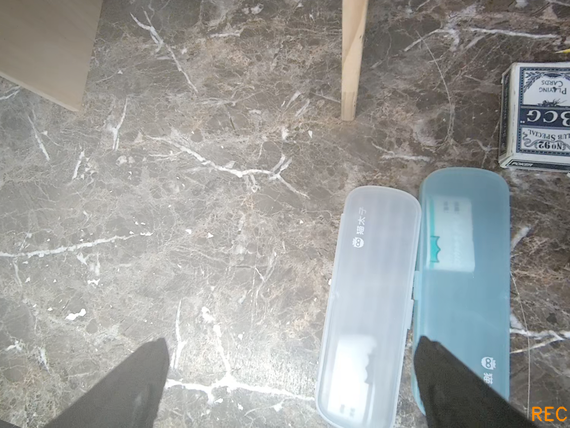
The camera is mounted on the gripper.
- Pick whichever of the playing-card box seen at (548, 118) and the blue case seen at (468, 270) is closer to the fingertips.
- the blue case
